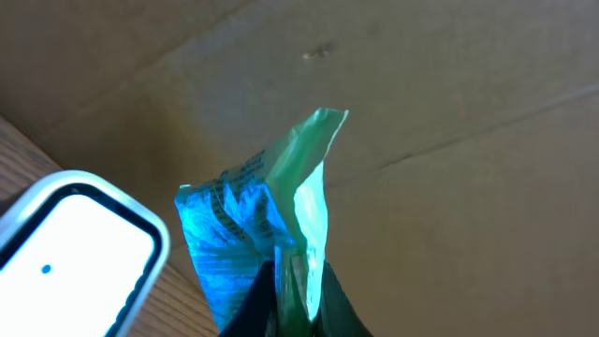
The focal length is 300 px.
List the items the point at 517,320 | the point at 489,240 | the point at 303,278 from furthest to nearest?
the point at 517,320, the point at 489,240, the point at 303,278

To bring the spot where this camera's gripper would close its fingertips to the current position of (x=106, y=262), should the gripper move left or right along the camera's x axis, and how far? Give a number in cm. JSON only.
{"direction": "left", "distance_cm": 10.6}

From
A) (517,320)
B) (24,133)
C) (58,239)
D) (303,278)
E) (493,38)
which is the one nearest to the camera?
(303,278)

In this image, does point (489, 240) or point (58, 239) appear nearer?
point (58, 239)

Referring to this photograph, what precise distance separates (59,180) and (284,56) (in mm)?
144

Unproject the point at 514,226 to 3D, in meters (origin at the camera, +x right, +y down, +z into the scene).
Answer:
(0.179, 0.048, 0.247)

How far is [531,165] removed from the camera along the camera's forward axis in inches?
8.54

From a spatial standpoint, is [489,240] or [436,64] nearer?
[436,64]

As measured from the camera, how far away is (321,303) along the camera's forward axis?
0.07 metres

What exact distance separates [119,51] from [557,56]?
27.6 cm

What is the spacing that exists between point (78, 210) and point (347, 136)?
17.0cm

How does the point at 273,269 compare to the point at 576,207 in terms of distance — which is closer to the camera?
the point at 273,269

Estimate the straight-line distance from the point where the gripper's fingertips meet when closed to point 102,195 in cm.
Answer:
13.3

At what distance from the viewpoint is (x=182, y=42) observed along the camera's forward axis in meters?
0.20

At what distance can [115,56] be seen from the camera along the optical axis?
206 mm

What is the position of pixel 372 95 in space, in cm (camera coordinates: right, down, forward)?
(5.1, -4.7, 20.2)

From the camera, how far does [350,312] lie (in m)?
0.06

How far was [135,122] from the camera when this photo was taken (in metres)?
0.23

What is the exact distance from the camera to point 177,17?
0.19 m

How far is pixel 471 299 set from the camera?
30.1cm

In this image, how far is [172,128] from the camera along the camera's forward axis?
0.23 m

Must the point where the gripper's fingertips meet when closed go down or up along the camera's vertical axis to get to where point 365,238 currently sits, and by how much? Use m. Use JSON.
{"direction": "down", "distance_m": 0.029}

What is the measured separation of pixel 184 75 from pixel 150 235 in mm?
108

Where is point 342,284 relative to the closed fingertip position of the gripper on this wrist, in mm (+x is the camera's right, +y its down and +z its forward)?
(46, 84, 214)

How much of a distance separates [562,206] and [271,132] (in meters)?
0.23

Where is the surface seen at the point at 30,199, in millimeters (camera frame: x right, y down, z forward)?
(-129, 16, 145)
